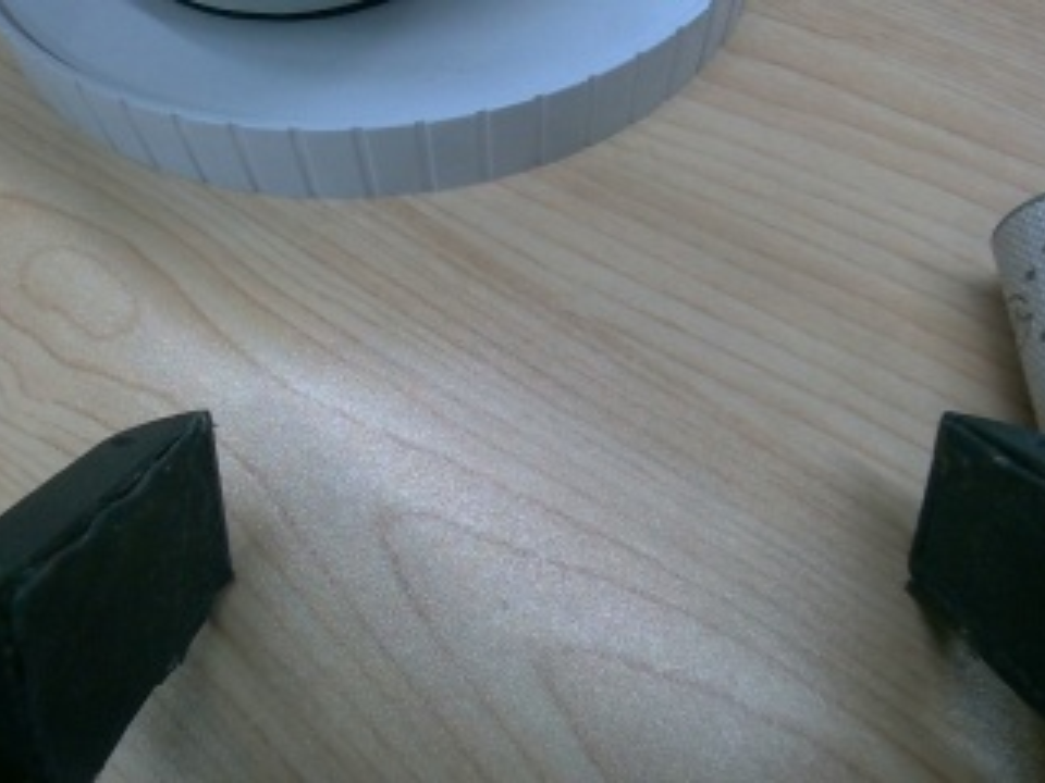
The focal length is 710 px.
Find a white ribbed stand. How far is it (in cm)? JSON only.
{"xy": [373, 99], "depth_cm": 11.7}
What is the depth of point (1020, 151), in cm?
13.0
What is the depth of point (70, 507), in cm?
6.3
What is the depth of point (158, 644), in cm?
7.2
